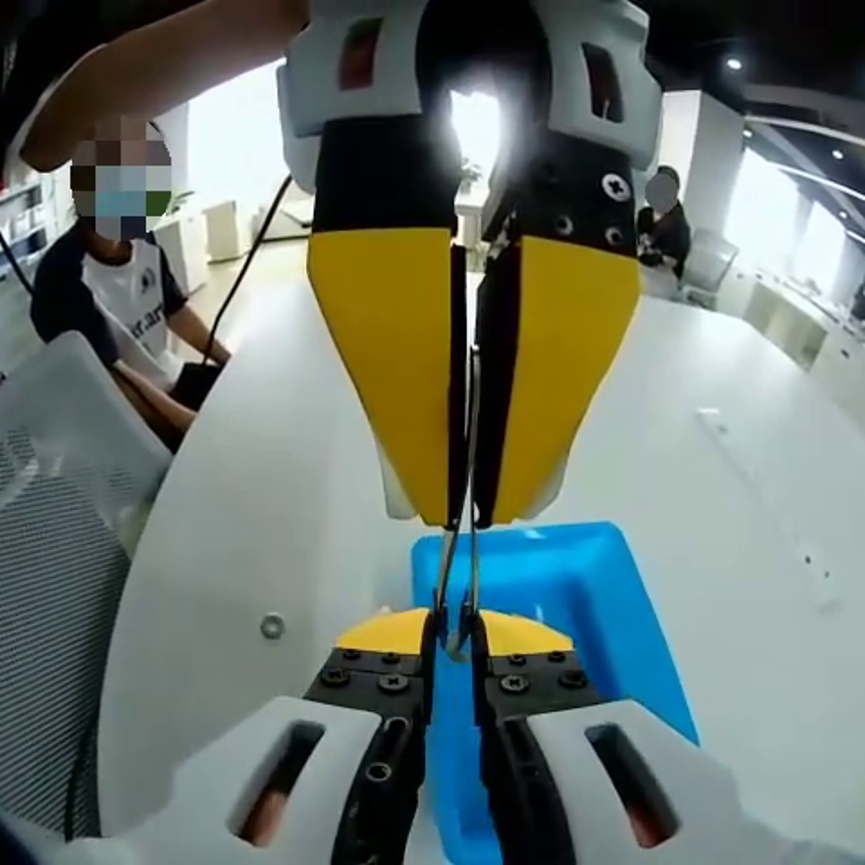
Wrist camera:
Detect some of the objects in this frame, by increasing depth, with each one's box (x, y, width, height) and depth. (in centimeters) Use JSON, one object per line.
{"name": "silver metal nut", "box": [260, 613, 27, 27], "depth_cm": 18.9}
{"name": "blue plastic tray", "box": [413, 523, 286, 342], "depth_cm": 22.4}
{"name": "gray mesh chair", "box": [679, 227, 60, 83], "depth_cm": 175.4}
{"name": "white cabinet", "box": [153, 207, 56, 89], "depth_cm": 201.6}
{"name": "white cabinet", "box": [715, 261, 40, 58], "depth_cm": 218.3}
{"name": "white cabinet", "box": [204, 200, 48, 61], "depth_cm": 289.3}

